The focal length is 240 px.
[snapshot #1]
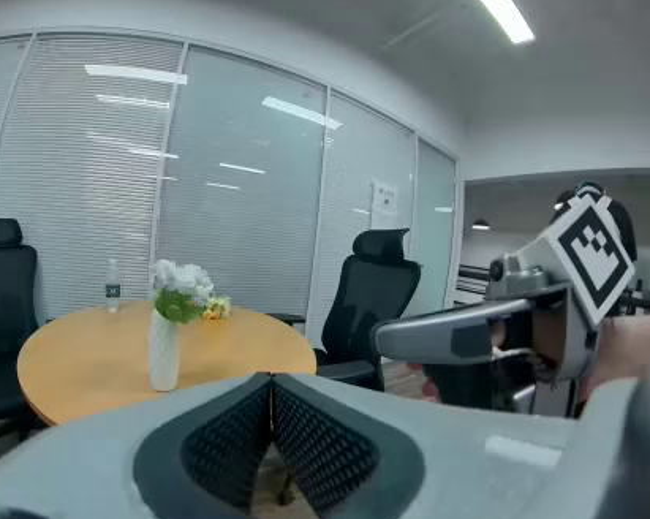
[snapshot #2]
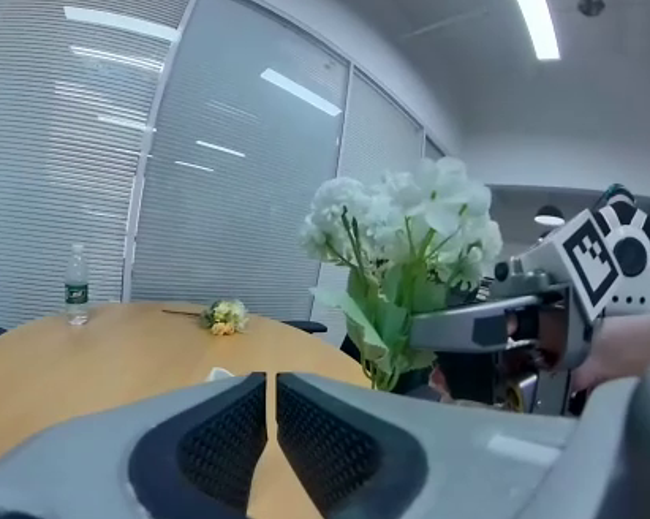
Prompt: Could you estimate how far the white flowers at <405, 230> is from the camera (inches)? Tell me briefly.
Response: Approximately 6.2 inches.

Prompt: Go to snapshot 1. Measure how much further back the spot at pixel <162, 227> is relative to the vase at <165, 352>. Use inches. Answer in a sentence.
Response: It's 28.4 inches deeper.

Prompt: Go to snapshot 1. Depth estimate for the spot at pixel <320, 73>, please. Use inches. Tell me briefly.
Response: About 66.1 inches from the camera.

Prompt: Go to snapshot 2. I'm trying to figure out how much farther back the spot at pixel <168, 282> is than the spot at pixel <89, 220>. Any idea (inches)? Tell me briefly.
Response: Something like 10.4 inches.

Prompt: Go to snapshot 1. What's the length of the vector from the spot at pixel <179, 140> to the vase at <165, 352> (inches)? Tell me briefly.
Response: Somewhere around 50.2 inches.

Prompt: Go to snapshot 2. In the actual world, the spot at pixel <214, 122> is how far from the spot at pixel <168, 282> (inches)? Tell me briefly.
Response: roughly 30.7 inches

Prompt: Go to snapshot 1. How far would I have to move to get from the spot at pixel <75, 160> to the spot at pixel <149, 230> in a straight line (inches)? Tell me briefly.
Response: roughly 24.0 inches

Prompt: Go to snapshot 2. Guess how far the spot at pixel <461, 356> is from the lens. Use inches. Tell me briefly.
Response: Approximately 7.2 inches.

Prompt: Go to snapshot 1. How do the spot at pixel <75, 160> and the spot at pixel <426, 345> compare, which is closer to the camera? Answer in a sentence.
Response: The spot at pixel <426, 345> is closest.

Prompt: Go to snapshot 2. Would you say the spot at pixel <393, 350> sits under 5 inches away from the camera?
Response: no

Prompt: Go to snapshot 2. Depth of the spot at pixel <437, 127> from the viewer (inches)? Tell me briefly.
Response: Roughly 98.8 inches.

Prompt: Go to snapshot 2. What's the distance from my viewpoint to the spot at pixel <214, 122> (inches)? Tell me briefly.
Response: Estimated at 36.8 inches.

